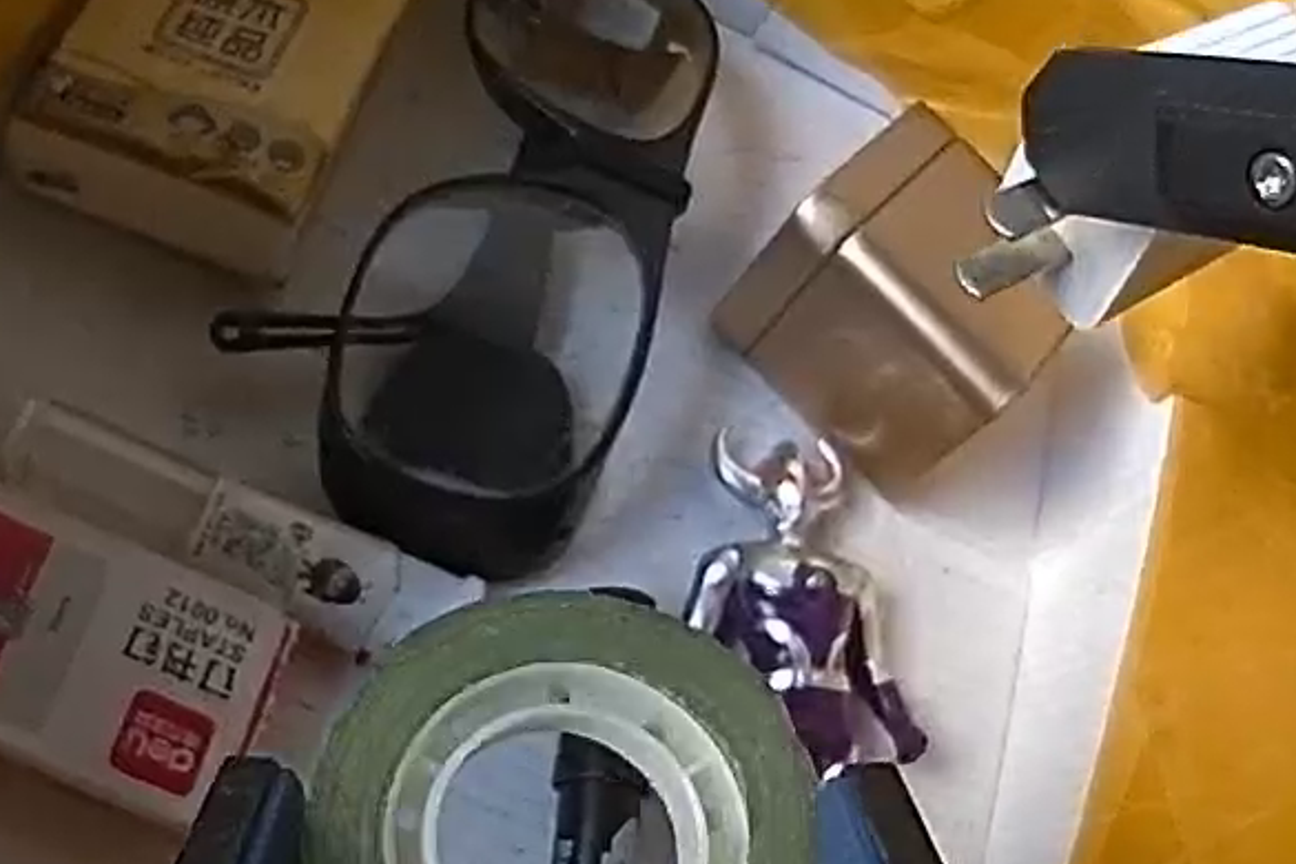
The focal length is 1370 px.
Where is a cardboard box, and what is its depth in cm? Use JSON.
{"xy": [193, 98], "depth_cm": 22.1}
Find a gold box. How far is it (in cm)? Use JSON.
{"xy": [858, 320], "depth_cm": 23.8}
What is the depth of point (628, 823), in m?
0.210
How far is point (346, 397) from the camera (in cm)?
22.2
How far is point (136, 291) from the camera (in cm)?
23.1
